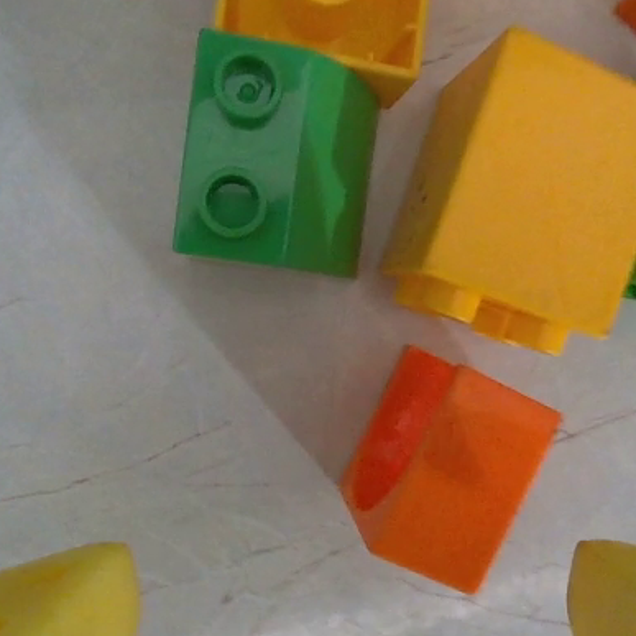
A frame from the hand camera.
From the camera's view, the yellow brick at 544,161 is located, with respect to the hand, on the right.
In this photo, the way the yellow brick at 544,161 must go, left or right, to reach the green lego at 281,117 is left.
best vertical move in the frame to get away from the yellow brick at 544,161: down
